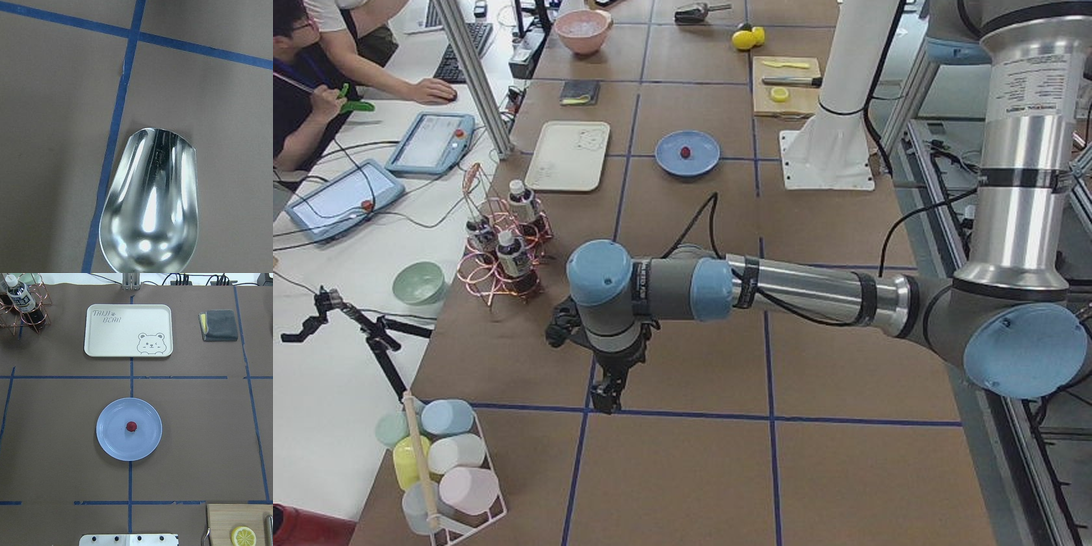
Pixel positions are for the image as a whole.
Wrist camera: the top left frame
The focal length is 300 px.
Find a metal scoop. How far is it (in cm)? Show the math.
Position in the image: (149, 208)
Opposite edges: (105, 200), (197, 200)
Span in the image = 197 − 105 = 92 px
True span ≈ 10.0 cm
Distance = focal length × true span / span in the image = 300 × 10.0 / 92 = 32.6 cm
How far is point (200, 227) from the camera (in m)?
0.34
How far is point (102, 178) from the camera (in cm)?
33.2
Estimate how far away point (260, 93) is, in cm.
34.3
